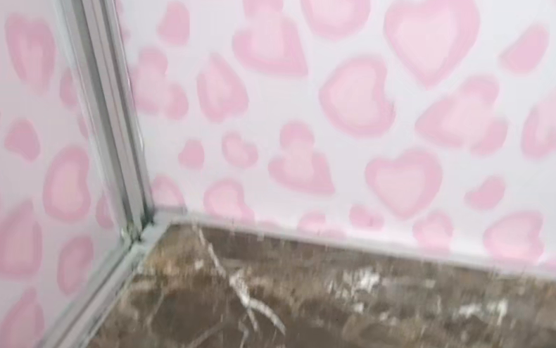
Question: Is the spot at (219, 137) more in the foreground than the spot at (476, 122)? True or false?
Answer: false

Question: How far from the camera would you say the spot at (283, 261) is?
Answer: about 44.8 cm

Question: Guess how far the spot at (22, 209) is from the lens.
Answer: about 40.8 cm

Question: Is the spot at (391, 48) at less than 70 cm from the camera? True or false?
Answer: true

